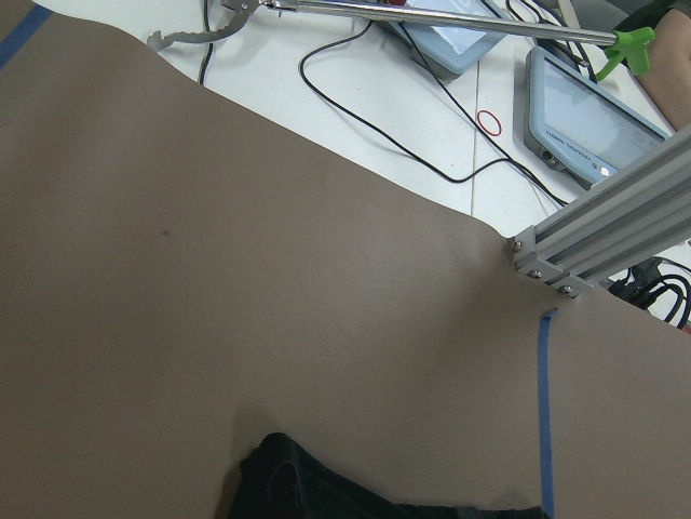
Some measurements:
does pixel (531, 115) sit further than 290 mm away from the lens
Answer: Yes.
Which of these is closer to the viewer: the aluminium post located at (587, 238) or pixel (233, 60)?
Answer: The aluminium post located at (587, 238) is nearer.
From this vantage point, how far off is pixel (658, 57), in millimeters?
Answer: 964 mm, roughly.
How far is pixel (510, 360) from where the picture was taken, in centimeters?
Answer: About 35.7 cm from the camera.
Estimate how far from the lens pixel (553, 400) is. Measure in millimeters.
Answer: 360 mm from the camera.
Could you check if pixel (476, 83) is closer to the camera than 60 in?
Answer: Yes.
